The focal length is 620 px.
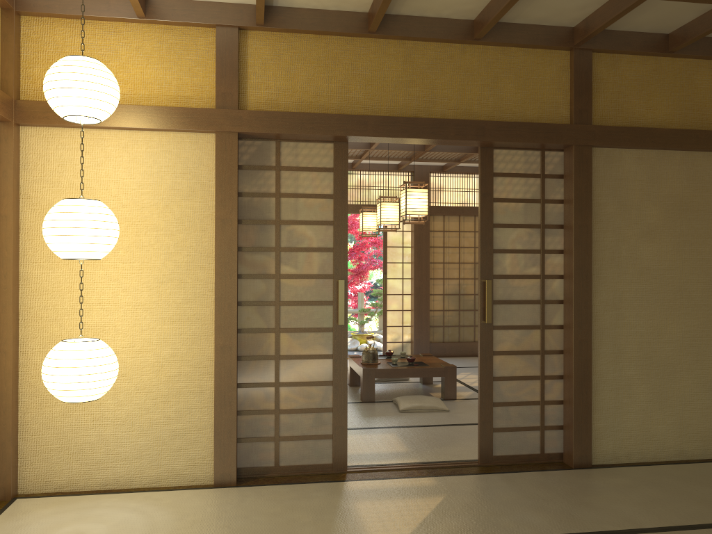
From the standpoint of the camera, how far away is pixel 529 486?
3863 mm

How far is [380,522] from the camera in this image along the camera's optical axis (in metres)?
3.30

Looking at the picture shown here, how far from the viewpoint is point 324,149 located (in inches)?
164

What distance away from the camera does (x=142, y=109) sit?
12.4ft

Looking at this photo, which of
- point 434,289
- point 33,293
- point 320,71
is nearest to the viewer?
point 33,293

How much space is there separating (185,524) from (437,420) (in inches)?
111

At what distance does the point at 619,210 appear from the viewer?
4372mm

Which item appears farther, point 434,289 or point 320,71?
point 434,289

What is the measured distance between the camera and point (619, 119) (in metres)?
4.37

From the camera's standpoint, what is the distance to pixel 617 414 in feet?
14.3

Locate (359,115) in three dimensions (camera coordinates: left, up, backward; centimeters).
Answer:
(-2, 98, -400)

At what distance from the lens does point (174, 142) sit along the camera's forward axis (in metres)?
3.89

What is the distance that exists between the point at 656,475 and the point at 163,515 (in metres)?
3.12

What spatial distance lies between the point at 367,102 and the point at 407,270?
5809 millimetres

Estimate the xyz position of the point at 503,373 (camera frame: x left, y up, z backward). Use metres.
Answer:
(-1.04, -0.75, -4.36)

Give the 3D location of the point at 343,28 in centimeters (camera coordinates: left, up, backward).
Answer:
(8, 154, -399)

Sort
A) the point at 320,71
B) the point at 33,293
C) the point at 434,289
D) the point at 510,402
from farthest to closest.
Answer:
the point at 434,289
the point at 510,402
the point at 320,71
the point at 33,293

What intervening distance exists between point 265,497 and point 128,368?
1160mm

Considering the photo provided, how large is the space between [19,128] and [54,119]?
0.23 meters

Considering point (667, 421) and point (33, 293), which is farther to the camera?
point (667, 421)

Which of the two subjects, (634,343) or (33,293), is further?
(634,343)

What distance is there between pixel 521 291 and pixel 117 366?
8.90 ft

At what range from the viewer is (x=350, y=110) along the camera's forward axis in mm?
4063
